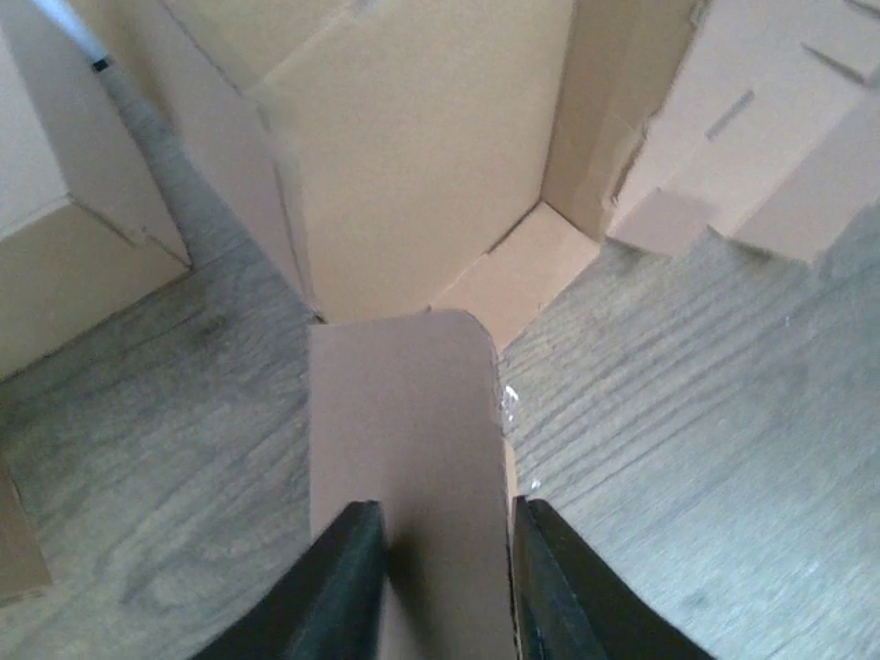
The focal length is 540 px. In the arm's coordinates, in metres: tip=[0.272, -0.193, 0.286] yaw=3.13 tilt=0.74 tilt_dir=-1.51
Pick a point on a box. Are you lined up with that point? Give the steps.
Box: pixel (90, 239)
Spot straight below the gripper: (449, 531)
Gap right in the image ≈ -0.233 m
Gap up in the image ≈ 0.160 m
Image right, in the arm's axes = (cos(yaw), sin(yaw)) = (cos(3.13), sin(3.13)) = (-1.000, 0.012)
Image up, in the arm's axes = (-sin(yaw), cos(yaw)) = (-0.012, -1.000)
Move = gap right × image right + gap up × image up = -0.233 × (-1.000, 0.012) + 0.160 × (-0.012, -1.000) = (0.231, -0.163) m
Goal = tip + move = (0.272, -0.193) + (0.231, -0.163) = (0.503, -0.356) m
Distance to move = √(0.231² + (-0.163)²) = 0.283 m
Lined up (within 0.02 m)? 0.283 ≥ 0.02, so no
